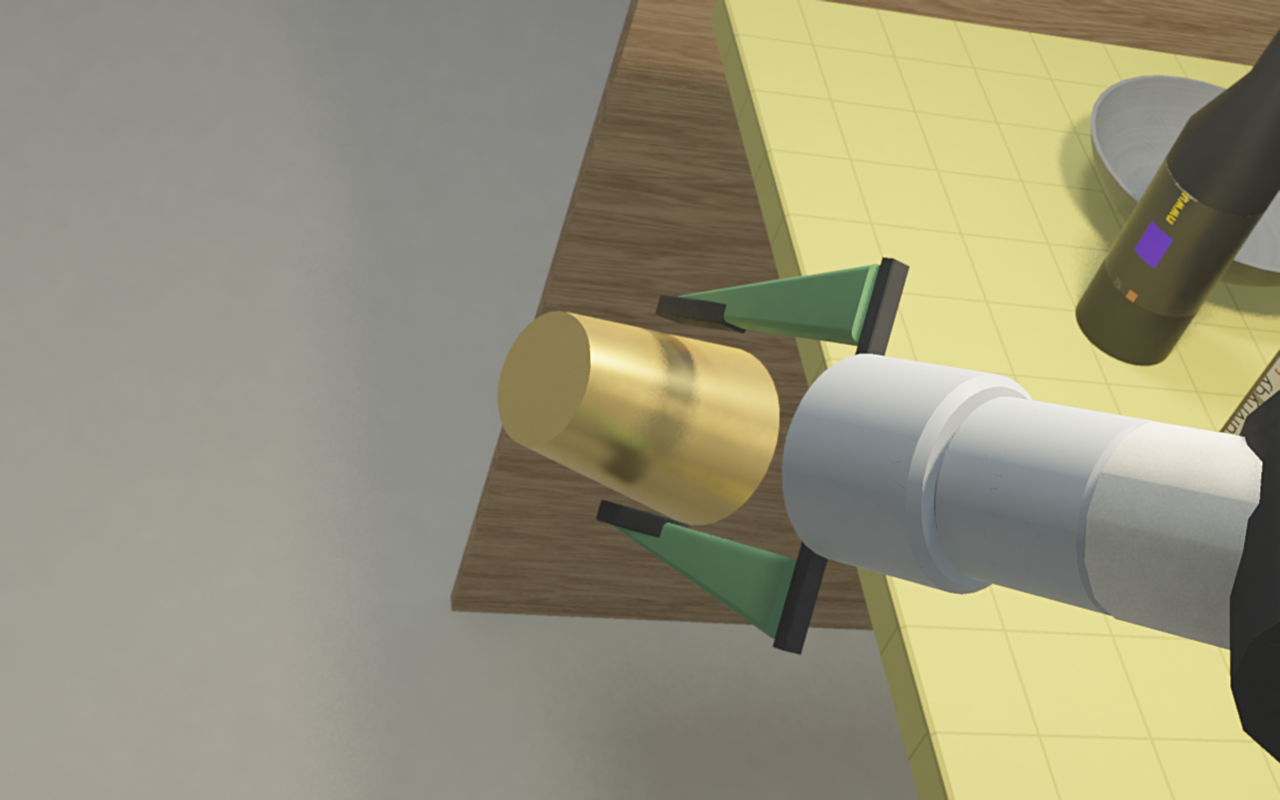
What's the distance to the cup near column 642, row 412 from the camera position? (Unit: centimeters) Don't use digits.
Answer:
Sixty-three centimetres.
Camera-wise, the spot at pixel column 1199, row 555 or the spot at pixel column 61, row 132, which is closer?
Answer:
The spot at pixel column 1199, row 555.
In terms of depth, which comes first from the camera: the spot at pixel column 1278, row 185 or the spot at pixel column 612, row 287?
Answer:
The spot at pixel column 1278, row 185.
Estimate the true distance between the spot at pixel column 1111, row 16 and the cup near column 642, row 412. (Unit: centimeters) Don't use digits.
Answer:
Ninety-two centimetres.
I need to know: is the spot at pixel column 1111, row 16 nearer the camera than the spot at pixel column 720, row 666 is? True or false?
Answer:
True.
